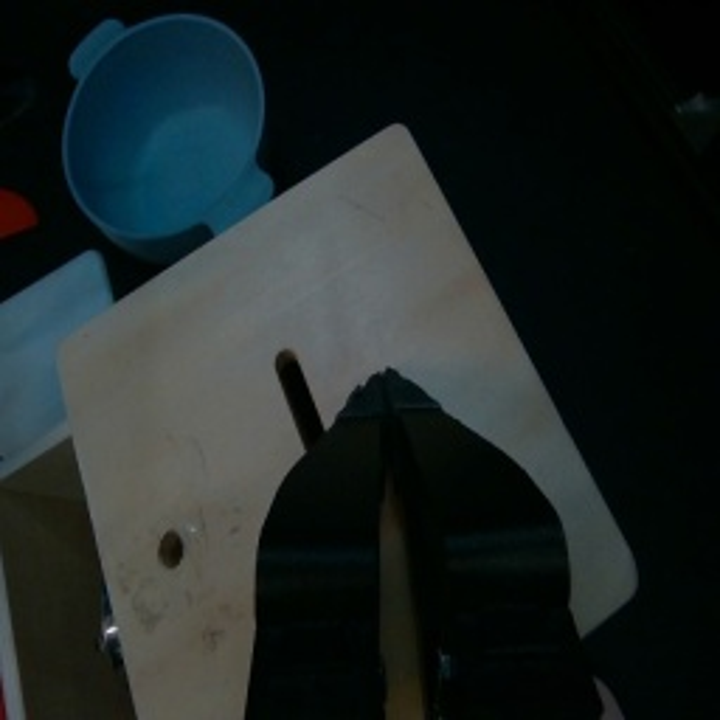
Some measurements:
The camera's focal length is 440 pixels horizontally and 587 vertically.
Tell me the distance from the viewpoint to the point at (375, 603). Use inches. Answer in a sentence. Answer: The depth of the point at (375, 603) is 2.8 in.
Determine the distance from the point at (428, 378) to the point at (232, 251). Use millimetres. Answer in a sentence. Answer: A straight line from the point at (428, 378) to the point at (232, 251) would be 73 mm long.
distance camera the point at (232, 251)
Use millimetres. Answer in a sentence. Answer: Measured from the camera, the point at (232, 251) is 149 mm away.
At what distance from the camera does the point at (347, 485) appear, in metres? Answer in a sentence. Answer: The z-distance from the camera to the point at (347, 485) is 0.086 m.
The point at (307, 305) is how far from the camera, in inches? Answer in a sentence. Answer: Looking through the camera, the point at (307, 305) is about 5.6 in away.
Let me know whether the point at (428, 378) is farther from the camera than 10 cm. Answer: yes
